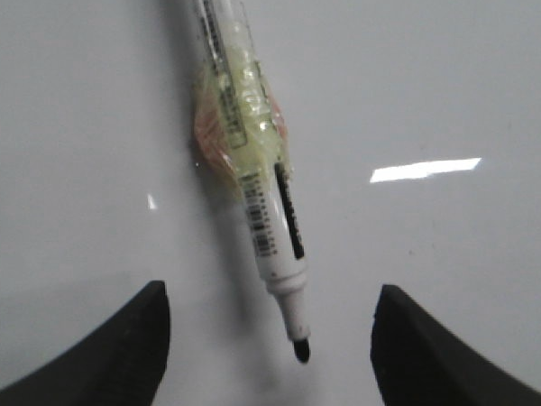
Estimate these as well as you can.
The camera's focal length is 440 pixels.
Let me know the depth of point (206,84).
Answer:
5.2 in
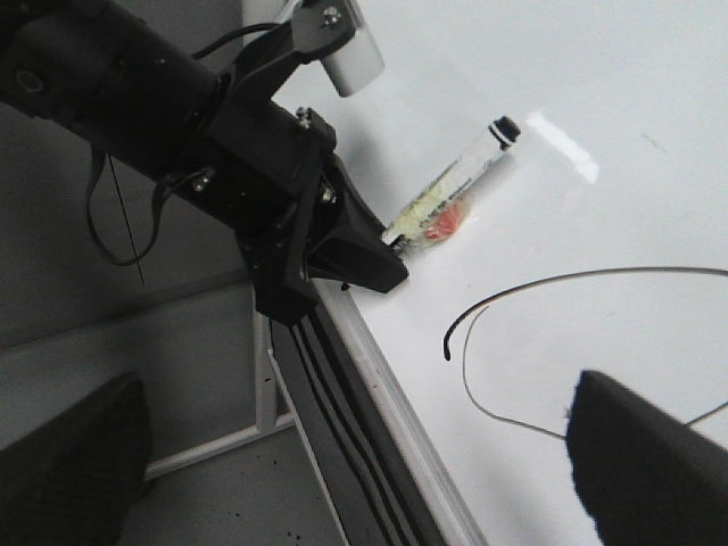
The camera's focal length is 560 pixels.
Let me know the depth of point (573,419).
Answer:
4.5 in
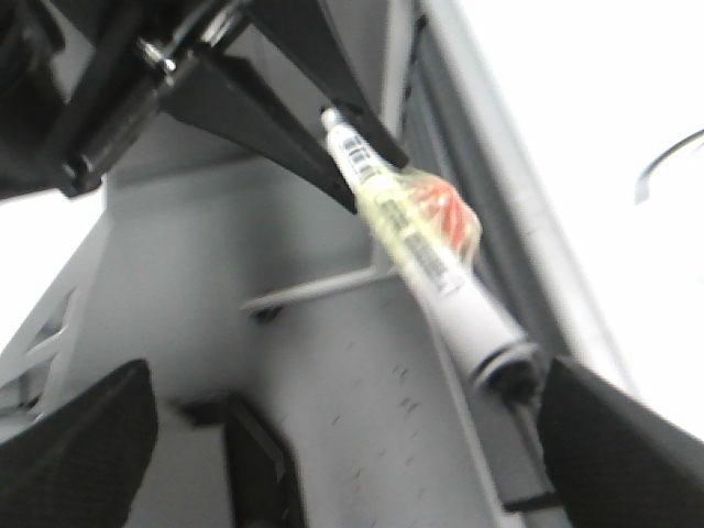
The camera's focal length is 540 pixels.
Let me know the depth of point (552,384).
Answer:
4.0 in
